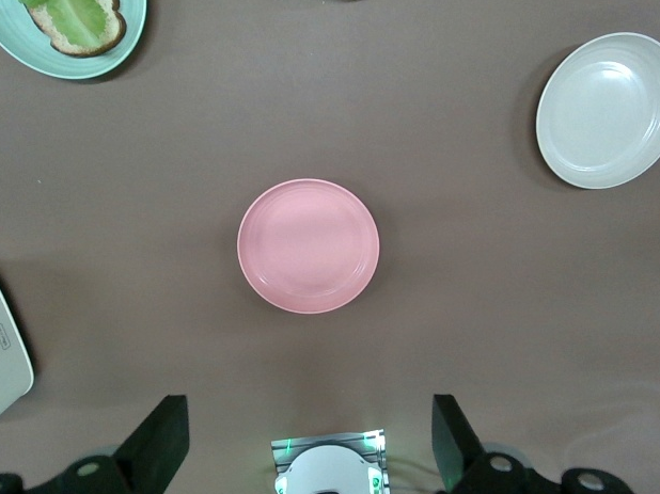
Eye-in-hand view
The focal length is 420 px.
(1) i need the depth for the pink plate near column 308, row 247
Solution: ~60.2 centimeters
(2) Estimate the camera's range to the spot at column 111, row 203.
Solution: ~57.6 centimeters
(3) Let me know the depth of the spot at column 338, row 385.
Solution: ~67.5 centimeters
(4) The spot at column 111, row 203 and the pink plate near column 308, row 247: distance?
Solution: ~27.9 centimeters
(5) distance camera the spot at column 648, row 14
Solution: ~52.0 centimeters
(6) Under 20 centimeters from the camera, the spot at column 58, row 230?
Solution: no
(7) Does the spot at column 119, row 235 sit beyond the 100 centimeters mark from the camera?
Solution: no
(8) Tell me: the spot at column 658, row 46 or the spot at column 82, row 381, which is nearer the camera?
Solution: the spot at column 658, row 46
